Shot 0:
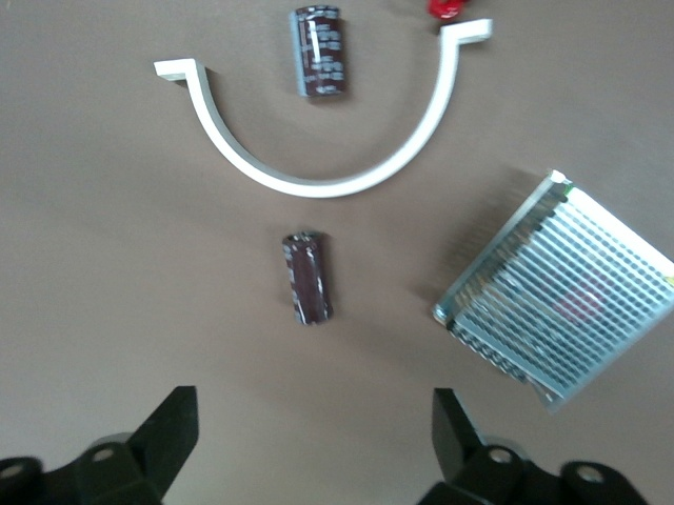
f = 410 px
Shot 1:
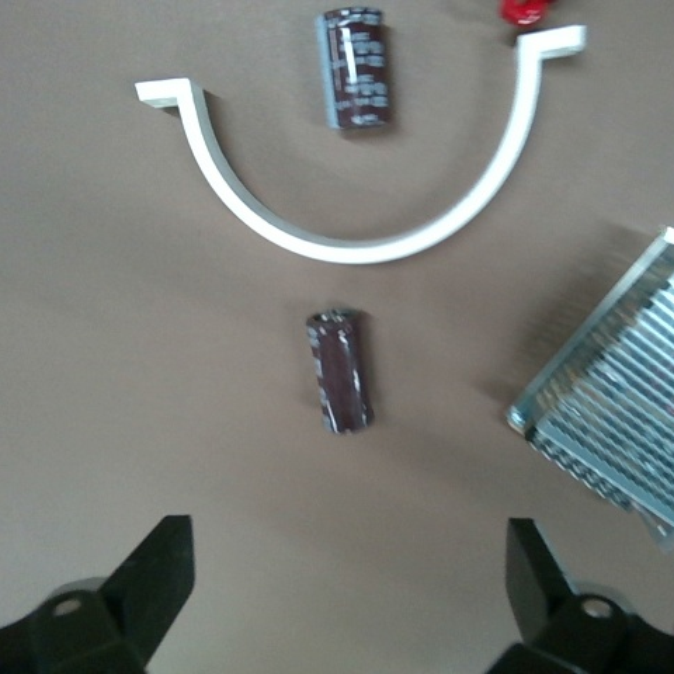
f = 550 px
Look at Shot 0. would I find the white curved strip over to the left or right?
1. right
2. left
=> 1. right
